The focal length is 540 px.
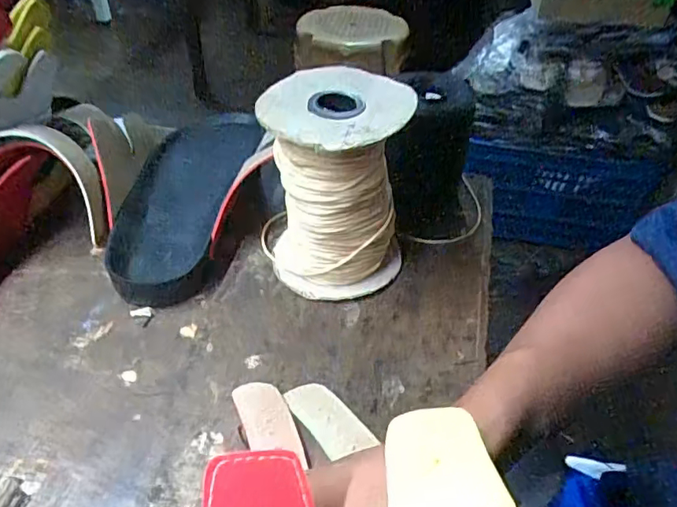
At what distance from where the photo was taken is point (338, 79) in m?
0.375

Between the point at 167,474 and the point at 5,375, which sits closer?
the point at 167,474

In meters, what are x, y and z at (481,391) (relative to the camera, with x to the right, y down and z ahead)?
(0.070, 0.068, 0.266)

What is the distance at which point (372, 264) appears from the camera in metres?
0.417

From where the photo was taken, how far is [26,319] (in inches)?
15.56

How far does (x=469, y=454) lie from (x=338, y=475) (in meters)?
0.055

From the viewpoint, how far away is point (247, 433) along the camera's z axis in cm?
32.6

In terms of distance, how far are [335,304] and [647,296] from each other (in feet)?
0.681

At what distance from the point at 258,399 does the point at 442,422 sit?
0.162 meters

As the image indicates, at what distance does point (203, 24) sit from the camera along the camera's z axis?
346 millimetres

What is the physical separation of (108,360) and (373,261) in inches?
7.92

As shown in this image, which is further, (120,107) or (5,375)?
(120,107)

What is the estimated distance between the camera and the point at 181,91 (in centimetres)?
47.2

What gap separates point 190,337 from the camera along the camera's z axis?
0.386 m

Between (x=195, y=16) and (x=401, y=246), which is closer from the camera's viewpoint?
(x=195, y=16)

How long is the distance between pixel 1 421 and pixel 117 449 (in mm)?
78

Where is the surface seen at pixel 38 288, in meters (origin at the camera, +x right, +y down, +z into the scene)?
(-0.231, 0.027, 0.417)

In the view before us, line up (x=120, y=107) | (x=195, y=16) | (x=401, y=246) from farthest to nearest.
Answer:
(x=120, y=107) > (x=401, y=246) > (x=195, y=16)

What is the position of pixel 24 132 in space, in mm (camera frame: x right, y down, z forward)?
(-217, -84, 374)

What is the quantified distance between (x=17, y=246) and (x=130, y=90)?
0.551 feet

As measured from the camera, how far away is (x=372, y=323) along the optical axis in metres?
0.392

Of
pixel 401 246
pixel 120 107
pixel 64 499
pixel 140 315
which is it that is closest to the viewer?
pixel 64 499

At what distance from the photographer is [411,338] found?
383mm
